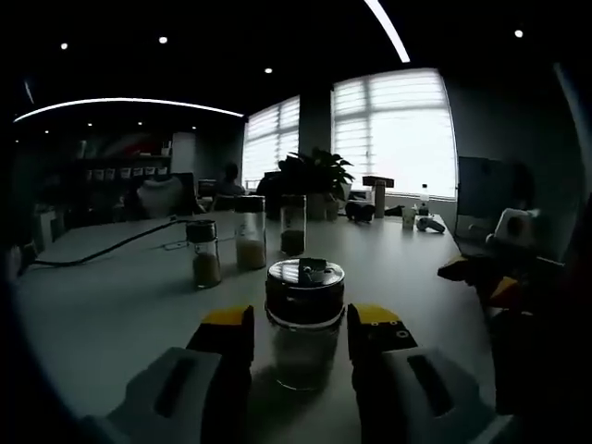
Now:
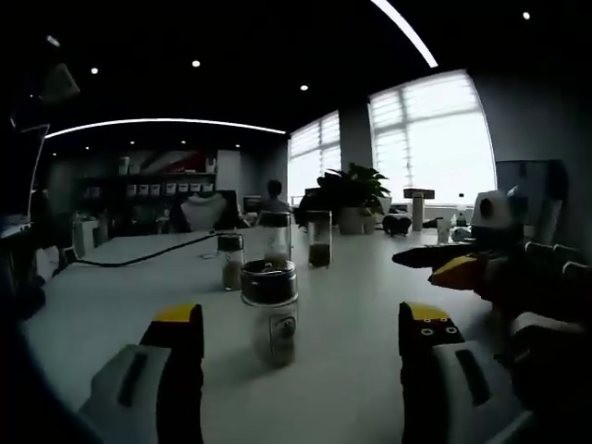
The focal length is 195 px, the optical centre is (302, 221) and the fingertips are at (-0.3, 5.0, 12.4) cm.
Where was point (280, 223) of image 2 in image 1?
[254, 207]
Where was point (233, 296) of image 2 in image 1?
[208, 295]
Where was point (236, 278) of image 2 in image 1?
[212, 275]
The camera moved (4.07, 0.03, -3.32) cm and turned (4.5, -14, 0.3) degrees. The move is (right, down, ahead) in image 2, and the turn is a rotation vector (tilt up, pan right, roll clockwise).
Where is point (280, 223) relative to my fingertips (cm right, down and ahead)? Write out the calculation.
Match in image 1: (254, 207)
Lens distortion: small
Corrected for the turn = (254, 207) rotated by (-4.5, 14, -0.3) degrees = (303, 223)
Parallax in x = 303 - 280 = 23 px
Pixels from centre = 303 - 302 = 1 px
Depth = (focal length × move right - pixels from centre × move ahead) / parallax = (195 × 4.07 - 1 × (-3.32)) / 23 = (793.65 - (-3.32)) / 23 = 796.97 / 23 = 34.7 cm
Right of the camera = (x - centre x) × depth / focal length = (280 - 302) × 34.7 / 195 = -3.9 cm
Down from the camera = (y - centre y) × depth / focal length = (223 - 221) × 34.7 / 195 = 0.4 cm
From the fingertips = (right, down, depth) - fingertips = (-3.9, 0.4, 34.7) - (-0.3, 5.0, 12.4) = (-3.6, -4.6, 22.3) cm
Would closing now pinch that exact spot? no
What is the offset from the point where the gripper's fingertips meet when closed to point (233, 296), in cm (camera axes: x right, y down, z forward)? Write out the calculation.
Match in image 1: (208, 295)
Lens distortion: too large to triangulate
Depth by eye ≈ 26.5 cm
Right of the camera ≈ -10.4 cm
Down from the camera ≈ 11.3 cm
From the fingertips = (right, down, depth) - fingertips = (-10.4, 11.3, 26.5) - (-0.3, 5.0, 12.4) = (-10.1, 6.3, 14.1) cm
Would closing now pinch that exact spot? no
